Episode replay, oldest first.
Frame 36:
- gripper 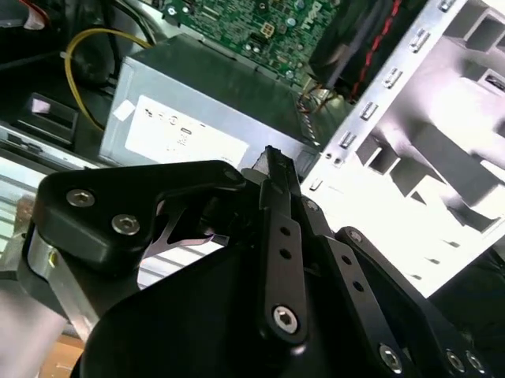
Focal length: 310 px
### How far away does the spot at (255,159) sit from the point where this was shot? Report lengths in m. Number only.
0.225

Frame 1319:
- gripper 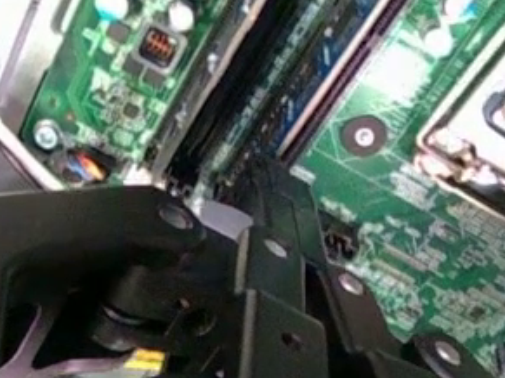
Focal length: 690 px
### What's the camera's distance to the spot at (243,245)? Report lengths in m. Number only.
0.124

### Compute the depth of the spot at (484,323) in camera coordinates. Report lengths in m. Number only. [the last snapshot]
0.215

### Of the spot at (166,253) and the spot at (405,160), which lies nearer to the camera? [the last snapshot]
spot at (166,253)

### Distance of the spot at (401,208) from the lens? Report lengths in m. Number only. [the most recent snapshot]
0.196

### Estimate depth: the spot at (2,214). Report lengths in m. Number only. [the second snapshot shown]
0.093

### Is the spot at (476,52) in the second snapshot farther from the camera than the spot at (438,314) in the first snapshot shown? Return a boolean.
True

